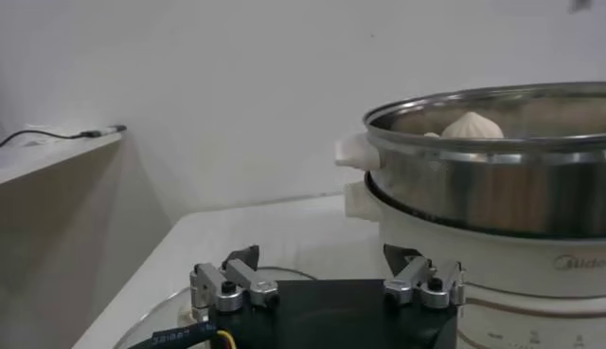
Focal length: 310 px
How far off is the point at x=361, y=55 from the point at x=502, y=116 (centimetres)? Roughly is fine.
about 30 cm
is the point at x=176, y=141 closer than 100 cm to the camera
yes
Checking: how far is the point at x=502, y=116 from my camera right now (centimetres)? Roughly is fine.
about 42 cm
